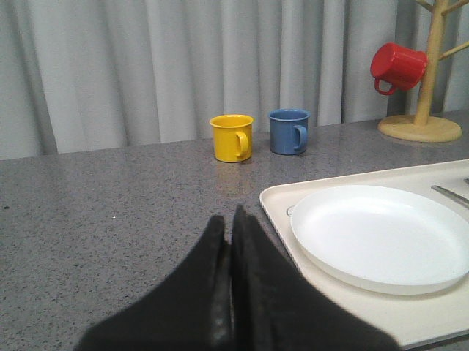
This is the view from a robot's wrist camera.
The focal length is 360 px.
After turning the picture upside down, would the wooden mug tree end up nearer the top edge than the red mug? -> Yes.
With a dark bar growing down from the image's top, would the red mug stay uncovered longer than the wooden mug tree? -> No.
Would the right arm have the shorter reach to the wooden mug tree, if arms stood at the photo's left and right edges? -> Yes.
